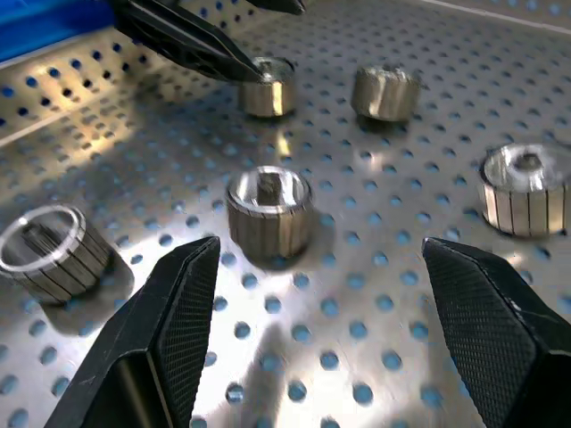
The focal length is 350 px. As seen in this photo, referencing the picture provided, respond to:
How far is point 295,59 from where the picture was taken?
10.25 inches

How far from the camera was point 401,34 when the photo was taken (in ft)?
0.88

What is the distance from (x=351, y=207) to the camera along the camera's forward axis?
0.16 metres

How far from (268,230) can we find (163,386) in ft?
0.26

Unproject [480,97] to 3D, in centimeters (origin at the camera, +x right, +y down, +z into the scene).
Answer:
(11.9, -7.1, 20.7)

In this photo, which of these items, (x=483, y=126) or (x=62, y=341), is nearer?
(x=62, y=341)

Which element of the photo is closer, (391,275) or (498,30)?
(391,275)

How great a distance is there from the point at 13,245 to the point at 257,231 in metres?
0.10

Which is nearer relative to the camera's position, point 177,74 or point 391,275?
point 391,275

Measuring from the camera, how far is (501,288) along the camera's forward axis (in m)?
0.07

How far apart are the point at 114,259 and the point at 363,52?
0.723 ft

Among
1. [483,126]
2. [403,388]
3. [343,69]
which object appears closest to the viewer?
[403,388]

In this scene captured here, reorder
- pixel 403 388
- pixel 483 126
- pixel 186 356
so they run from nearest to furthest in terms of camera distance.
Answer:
pixel 186 356, pixel 403 388, pixel 483 126

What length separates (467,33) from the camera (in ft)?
0.84

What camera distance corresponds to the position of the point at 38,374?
0.13m

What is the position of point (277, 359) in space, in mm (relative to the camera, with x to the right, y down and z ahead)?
(-1, 50, 123)

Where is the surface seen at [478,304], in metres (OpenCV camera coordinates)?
(0.043, 0.019, 0.076)

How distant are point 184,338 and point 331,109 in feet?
0.58

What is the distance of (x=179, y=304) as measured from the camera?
7.0 cm

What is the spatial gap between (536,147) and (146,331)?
0.16 metres

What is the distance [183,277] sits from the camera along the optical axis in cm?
7.6

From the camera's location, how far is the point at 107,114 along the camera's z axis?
0.24 m

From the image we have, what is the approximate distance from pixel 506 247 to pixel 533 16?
0.756 feet
